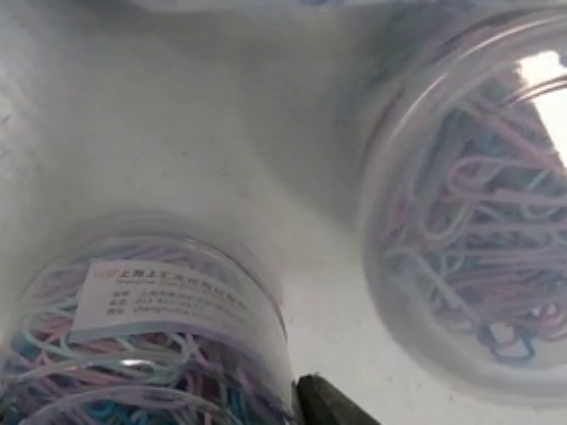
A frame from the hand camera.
How far is the spot at 207,347 away from the spot at 304,58, in cm? Answer: 6.9 centimetres
Of the two, the spot at 105,91 and the spot at 432,207, which is closest to the camera? Answer: the spot at 432,207
From this vantage point, how far off is the spot at 304,58, in cm? Answer: 16.3 centimetres
Say the depth of the spot at 481,93. In cm, please. Answer: 12.4 centimetres
is the spot at 207,347 further away than 5 centimetres from cam Answer: yes
